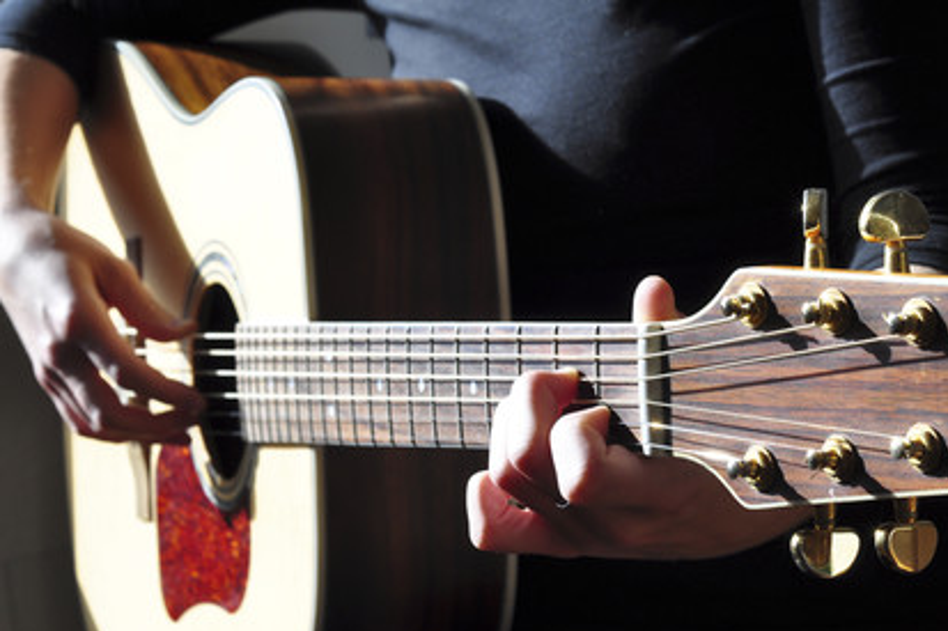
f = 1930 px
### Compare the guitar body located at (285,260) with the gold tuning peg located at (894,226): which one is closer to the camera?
Going with the gold tuning peg.

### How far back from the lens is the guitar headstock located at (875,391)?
Around 738 mm.

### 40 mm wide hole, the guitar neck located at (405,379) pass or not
No

